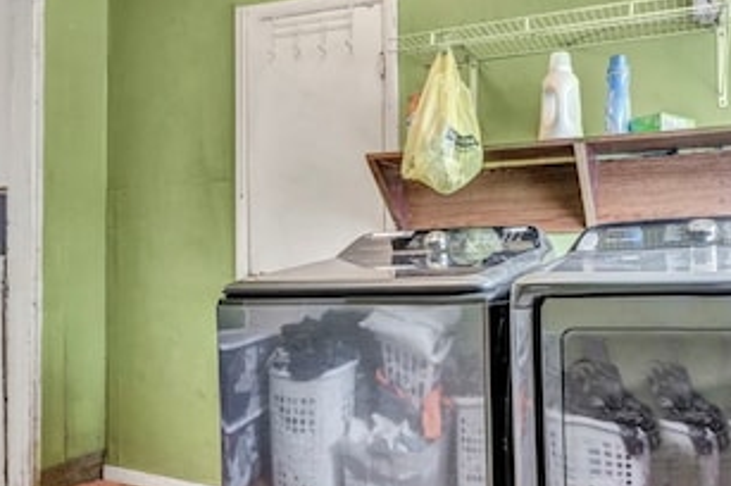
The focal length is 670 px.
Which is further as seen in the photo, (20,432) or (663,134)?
(20,432)

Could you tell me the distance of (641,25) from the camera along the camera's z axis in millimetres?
2158

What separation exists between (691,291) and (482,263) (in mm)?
610

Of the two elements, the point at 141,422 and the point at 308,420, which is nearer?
the point at 308,420

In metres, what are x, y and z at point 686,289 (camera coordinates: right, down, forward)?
(0.52, 0.08, 1.03)

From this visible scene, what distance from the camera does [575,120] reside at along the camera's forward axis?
6.89 ft

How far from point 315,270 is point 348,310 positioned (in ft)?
0.94

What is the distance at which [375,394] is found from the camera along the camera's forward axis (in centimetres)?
134

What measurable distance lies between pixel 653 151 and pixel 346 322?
1.22 metres

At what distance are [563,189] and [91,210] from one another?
6.79 ft

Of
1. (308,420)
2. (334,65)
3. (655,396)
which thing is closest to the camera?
(655,396)

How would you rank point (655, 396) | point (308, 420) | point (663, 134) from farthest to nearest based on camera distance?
point (663, 134) > point (308, 420) > point (655, 396)

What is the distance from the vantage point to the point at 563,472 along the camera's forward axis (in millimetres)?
1111

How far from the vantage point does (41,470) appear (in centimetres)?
284

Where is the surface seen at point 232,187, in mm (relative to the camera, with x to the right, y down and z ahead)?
(-534, -221, 2917)

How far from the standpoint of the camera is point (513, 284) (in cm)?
129

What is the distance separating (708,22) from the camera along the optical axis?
2079 mm

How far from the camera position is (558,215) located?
2231 millimetres

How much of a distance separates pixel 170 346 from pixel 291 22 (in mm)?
1449

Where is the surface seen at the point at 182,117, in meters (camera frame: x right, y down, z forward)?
(-0.77, -0.53, 3.07)

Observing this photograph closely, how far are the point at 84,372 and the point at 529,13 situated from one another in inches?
92.9

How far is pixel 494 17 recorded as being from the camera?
241 cm

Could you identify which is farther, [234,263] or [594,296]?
[234,263]
